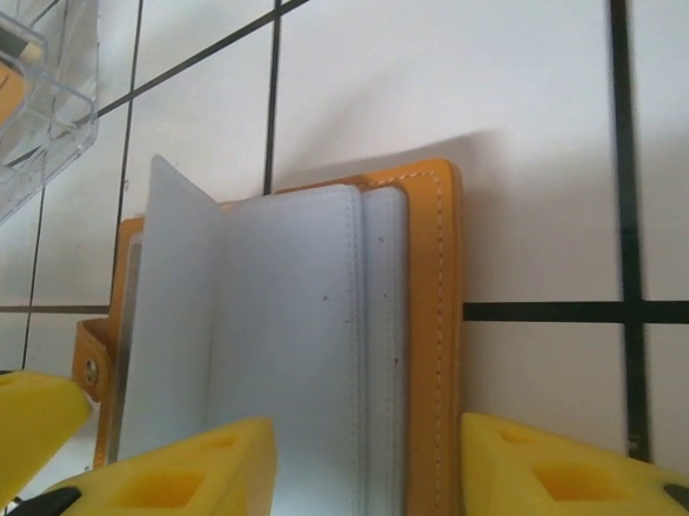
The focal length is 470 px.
**Question:** Need to know the nearer one: the spot at pixel [167, 460] or the spot at pixel [453, 119]. Answer in JSON.
**Answer:** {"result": "spot at pixel [167, 460]"}

**Question:** Depth to the spot at pixel [241, 24], please. Give it in centimetres. Round it. Answer in JSON.
**Answer:** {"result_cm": 17}

**Question:** How far is the spot at pixel [319, 407] from me, looking through this camera? Give it in centimetres. Round it. Answer in JSON.
**Answer:** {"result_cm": 11}

**Question:** The spot at pixel [423, 490] vs the spot at pixel [211, 477], which is nearer the lens? Answer in JSON.
**Answer:** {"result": "spot at pixel [211, 477]"}

**Question:** The spot at pixel [167, 460] to the spot at pixel [319, 407], how far? Give it in centimetres. Round it. Answer in JSON.
**Answer:** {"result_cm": 4}

**Question:** the depth at the spot at pixel [617, 45]? Give it in centimetres. Round it. Answer in JSON.
**Answer:** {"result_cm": 9}

